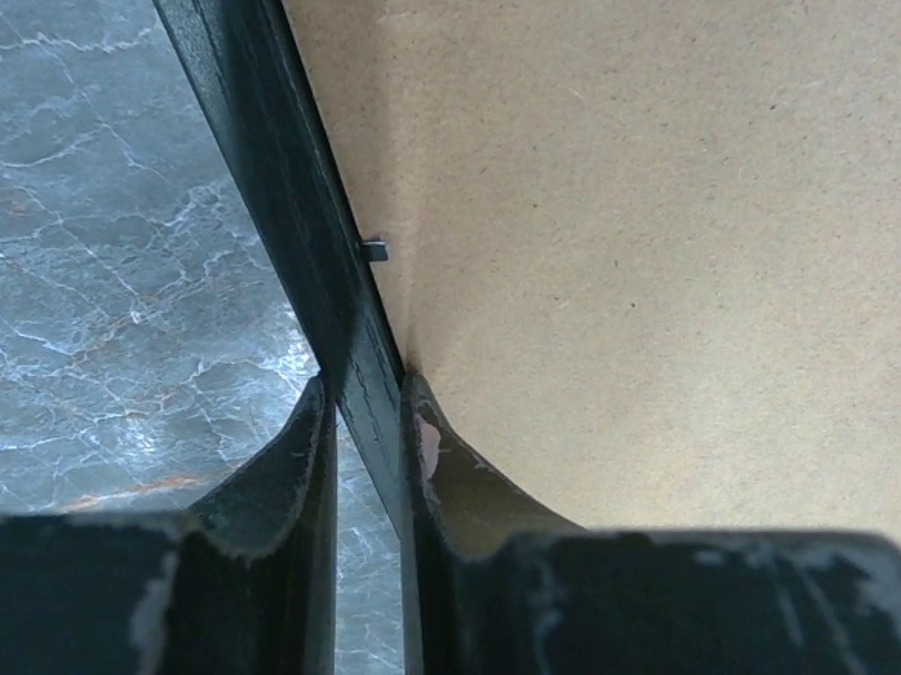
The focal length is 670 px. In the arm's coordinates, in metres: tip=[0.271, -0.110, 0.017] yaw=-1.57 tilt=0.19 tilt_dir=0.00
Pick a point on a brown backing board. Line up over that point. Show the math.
Brown backing board: pixel (673, 134)
Going straight down, the gripper lands at: (370, 369)
Gap right in the picture: about 0.054 m
Gap up in the picture: about 0.058 m
Picture right, in the arm's axes = (cos(yaw), sin(yaw)) = (cos(-1.57), sin(-1.57)) = (0.001, -1.000)
Picture up, in the arm's axes = (-sin(yaw), cos(yaw)) = (1.000, 0.001)
Move = gap right * picture right + gap up * picture up = 0.054 * (0.001, -1.000) + 0.058 * (1.000, 0.001) = (0.058, -0.054) m
Target = tip + move = (0.271, -0.110) + (0.058, -0.054) = (0.329, -0.164) m
Distance to move = sqrt(0.058^2 + (-0.054)^2) = 0.079 m
Lined up to begin with (within 0.02 m)? 0.079 >= 0.02, so no
